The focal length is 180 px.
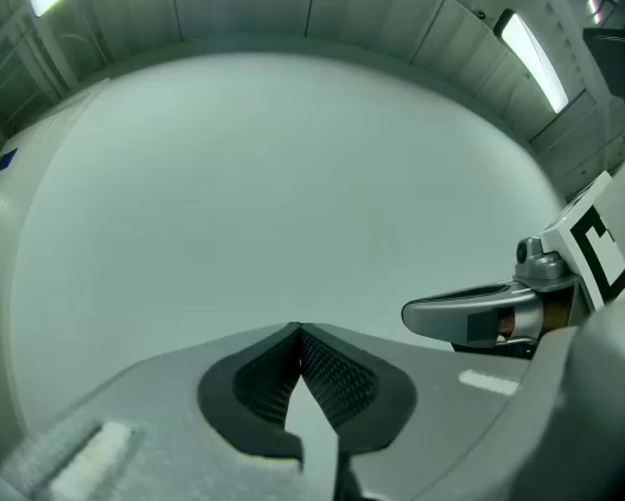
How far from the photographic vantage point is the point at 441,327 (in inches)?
4.41

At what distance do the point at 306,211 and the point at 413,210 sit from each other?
266 millimetres

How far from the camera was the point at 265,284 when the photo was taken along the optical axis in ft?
1.016

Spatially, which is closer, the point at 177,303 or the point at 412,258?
the point at 177,303

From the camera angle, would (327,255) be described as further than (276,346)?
Yes

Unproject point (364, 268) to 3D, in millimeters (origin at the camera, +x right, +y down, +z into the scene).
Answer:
(106, 38, 360)

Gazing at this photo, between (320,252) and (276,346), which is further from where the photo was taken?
(320,252)

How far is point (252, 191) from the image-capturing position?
318mm

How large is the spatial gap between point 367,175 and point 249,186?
0.849ft

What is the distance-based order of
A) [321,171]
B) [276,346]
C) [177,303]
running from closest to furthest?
1. [276,346]
2. [177,303]
3. [321,171]

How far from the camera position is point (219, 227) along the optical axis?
0.978 feet

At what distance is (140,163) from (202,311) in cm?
35.1

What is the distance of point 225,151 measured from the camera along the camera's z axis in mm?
313

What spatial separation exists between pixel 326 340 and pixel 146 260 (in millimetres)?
361

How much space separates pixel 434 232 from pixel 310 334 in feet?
1.508

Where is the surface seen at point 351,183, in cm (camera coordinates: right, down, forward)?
(8.6, -14.4, 36.9)

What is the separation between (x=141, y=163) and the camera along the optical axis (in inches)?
10.37

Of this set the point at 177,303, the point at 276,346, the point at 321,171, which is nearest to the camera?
the point at 276,346

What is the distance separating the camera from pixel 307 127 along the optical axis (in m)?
0.360

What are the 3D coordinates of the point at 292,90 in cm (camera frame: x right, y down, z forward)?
(-4.4, -41.5, 36.3)

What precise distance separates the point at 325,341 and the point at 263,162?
34.9 cm

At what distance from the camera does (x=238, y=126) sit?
1.065ft

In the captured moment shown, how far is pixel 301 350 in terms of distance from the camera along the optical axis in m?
0.101
